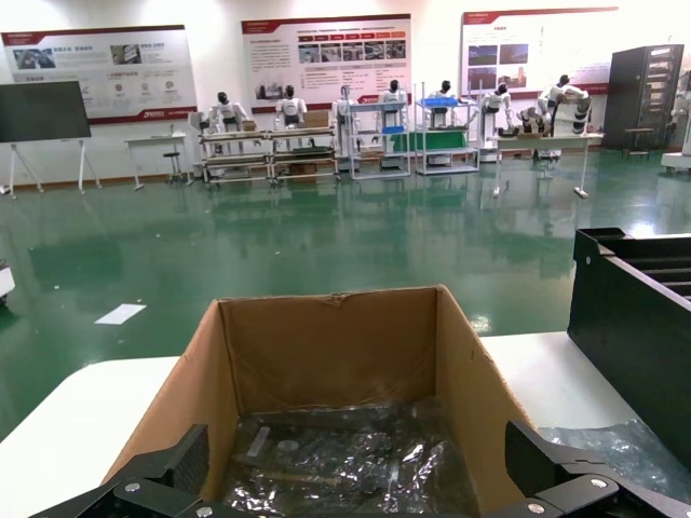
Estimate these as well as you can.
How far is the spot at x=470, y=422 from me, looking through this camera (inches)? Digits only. 14.2
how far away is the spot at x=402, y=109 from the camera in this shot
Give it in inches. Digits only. 233.1
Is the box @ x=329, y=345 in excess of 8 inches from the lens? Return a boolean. true
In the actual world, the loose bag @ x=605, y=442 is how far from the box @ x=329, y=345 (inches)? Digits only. 11.9
